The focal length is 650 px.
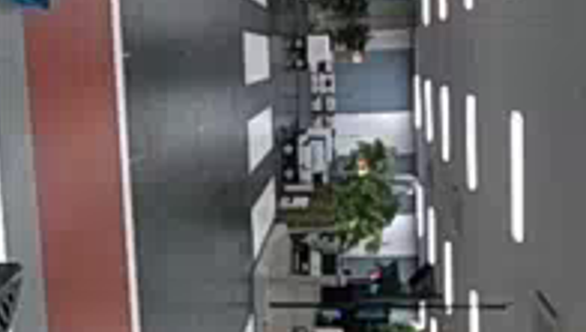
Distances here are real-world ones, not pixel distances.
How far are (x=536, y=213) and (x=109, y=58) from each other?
14.185ft

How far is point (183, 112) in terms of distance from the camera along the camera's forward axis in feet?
14.103

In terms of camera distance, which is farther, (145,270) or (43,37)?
(145,270)

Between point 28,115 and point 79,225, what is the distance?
62.1 cm

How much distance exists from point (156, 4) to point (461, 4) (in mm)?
6377

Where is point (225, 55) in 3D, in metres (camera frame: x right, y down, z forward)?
(-0.611, -1.003, 5.770)

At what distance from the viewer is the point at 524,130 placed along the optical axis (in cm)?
616.1

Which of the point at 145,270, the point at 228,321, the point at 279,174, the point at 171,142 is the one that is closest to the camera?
the point at 145,270

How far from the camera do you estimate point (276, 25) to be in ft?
31.000

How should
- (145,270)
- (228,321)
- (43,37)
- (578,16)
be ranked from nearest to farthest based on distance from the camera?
(43,37) → (145,270) → (578,16) → (228,321)

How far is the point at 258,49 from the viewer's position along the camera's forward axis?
7.646 meters

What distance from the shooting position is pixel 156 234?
3725mm

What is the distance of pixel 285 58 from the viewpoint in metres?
10.363

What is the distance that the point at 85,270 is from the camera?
2775mm

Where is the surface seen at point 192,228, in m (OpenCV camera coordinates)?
(-0.690, 0.422, 4.475)

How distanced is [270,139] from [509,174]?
3.012 meters

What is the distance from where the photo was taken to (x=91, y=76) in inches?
110.33

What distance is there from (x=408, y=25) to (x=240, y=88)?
19.142ft

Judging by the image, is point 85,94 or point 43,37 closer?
point 43,37

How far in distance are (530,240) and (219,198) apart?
9.597 ft

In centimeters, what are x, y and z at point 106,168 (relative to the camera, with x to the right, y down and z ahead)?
(-86.1, 1.0, 296.8)

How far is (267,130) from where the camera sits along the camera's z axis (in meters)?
8.199
